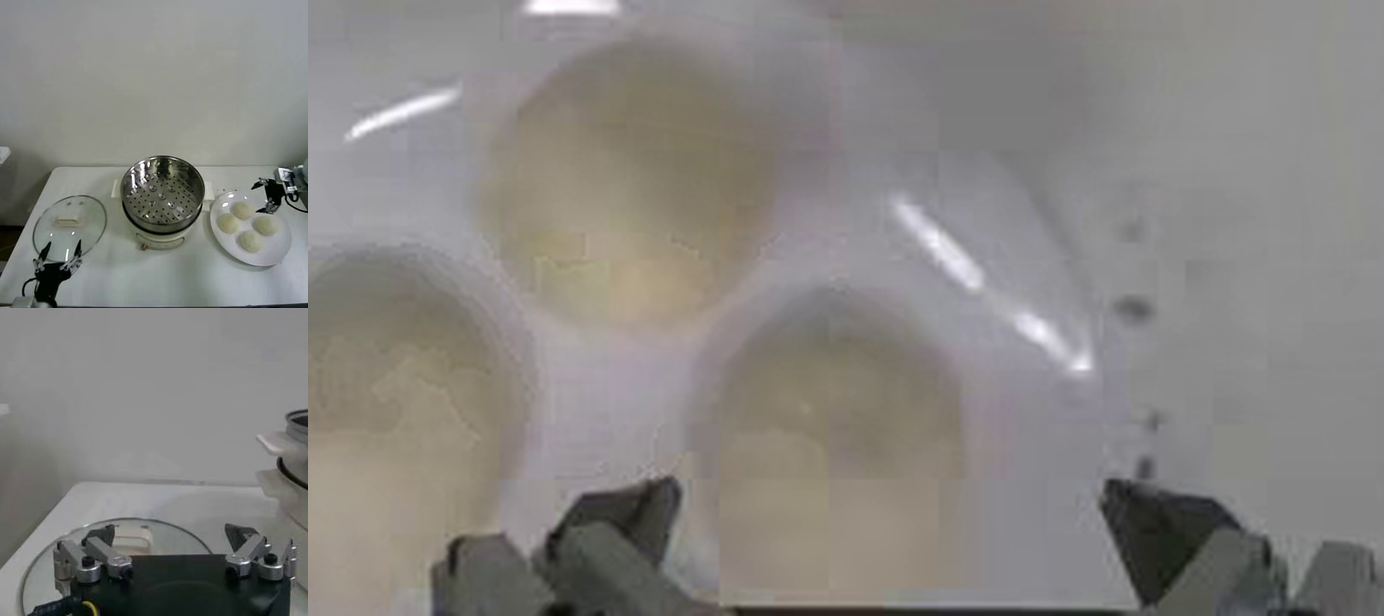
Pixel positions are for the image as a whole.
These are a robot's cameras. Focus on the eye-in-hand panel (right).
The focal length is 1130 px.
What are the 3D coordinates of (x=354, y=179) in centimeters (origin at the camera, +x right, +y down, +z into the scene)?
(-13.5, -3.6, 30.6)

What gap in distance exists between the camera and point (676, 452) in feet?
1.07

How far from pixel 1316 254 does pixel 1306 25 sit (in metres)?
0.08

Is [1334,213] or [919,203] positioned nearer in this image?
[919,203]

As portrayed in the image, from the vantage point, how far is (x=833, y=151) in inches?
13.56

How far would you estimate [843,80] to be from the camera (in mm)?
342

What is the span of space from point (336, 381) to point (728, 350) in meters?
0.11

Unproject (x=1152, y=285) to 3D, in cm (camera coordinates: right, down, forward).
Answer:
(10.2, -0.8, 37.2)

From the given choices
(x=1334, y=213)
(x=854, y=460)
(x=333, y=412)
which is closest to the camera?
(x=333, y=412)

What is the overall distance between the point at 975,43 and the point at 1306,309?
0.15 metres

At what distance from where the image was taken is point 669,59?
12.99 inches

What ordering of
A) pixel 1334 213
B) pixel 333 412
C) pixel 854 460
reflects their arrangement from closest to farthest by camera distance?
pixel 333 412 < pixel 854 460 < pixel 1334 213

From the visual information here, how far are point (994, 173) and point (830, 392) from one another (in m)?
0.09

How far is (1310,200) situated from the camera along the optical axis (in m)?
0.39

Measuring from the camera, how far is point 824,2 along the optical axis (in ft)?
1.10

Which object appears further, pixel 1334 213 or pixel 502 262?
pixel 1334 213

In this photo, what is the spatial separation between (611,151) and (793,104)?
5.7cm

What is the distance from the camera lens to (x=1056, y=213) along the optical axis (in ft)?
1.18

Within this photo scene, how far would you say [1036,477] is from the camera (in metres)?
0.35

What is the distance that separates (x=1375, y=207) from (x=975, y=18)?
162mm

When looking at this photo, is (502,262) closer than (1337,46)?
Yes

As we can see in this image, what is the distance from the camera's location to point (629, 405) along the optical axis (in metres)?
0.32

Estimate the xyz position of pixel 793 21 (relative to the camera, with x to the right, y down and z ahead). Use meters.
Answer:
(-0.016, -0.087, 0.335)
